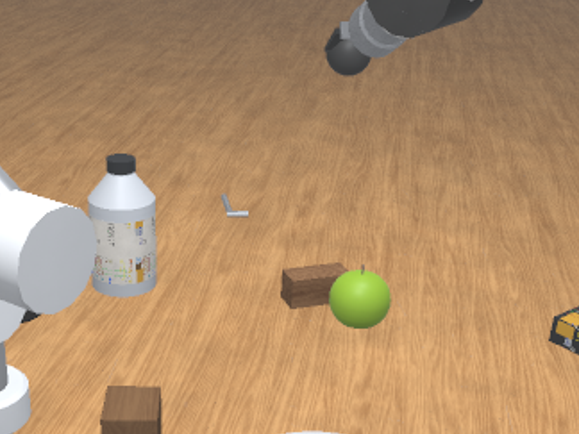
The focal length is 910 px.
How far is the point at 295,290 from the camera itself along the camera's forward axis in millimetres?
952

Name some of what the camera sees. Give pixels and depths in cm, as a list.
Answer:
- block (310, 284): 95.6 cm

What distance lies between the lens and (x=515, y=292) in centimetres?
102.8

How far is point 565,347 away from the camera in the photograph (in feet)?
2.992

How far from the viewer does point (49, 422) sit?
745 mm

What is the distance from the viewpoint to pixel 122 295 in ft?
3.157
